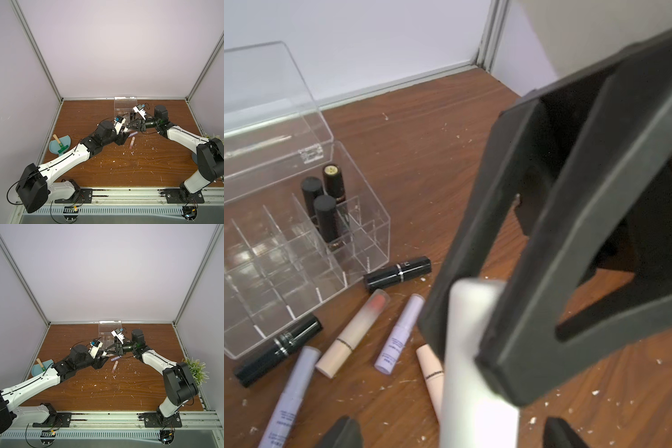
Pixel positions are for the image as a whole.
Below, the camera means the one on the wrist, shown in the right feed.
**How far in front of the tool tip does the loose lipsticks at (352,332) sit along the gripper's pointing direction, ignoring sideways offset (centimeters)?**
16.6cm

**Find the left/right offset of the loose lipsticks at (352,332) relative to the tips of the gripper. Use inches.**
3.6in to the left

